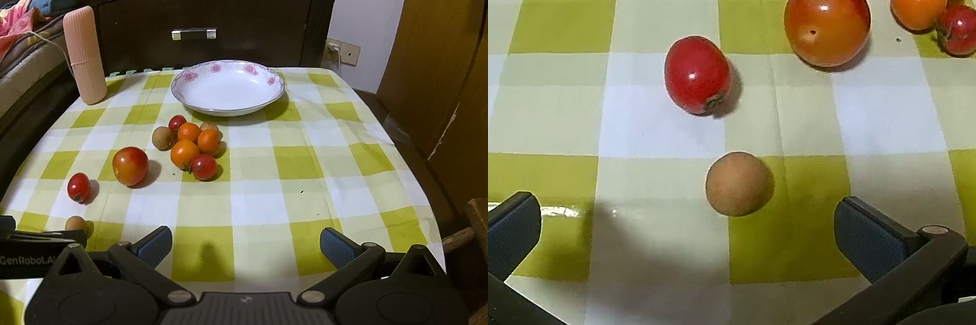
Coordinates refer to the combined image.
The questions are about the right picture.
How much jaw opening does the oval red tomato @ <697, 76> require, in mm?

33 millimetres

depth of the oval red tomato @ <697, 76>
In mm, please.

200 millimetres

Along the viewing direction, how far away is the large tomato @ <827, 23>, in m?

0.208 metres

